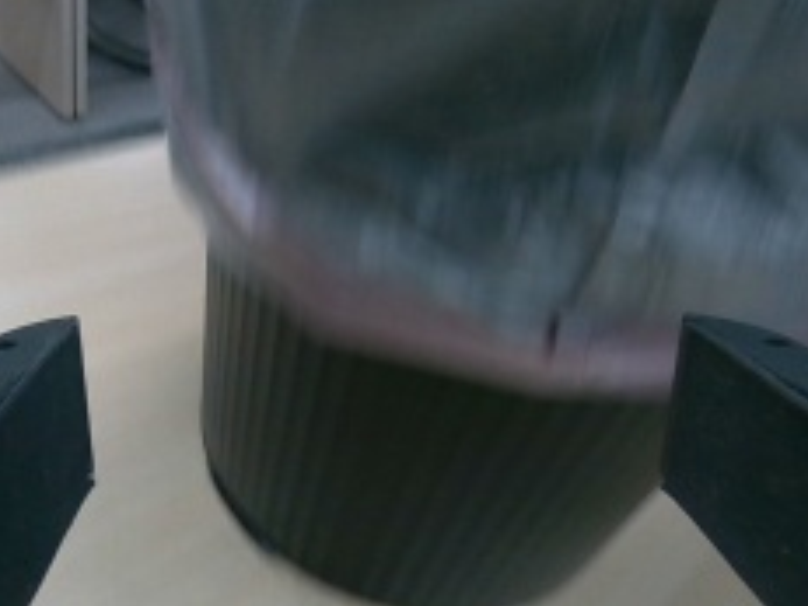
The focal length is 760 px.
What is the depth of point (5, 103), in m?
1.804
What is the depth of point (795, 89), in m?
0.138
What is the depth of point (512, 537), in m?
0.251
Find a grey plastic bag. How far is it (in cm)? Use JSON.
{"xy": [571, 110], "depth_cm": 14.7}
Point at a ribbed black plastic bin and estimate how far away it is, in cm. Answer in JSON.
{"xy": [438, 485], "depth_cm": 23.4}
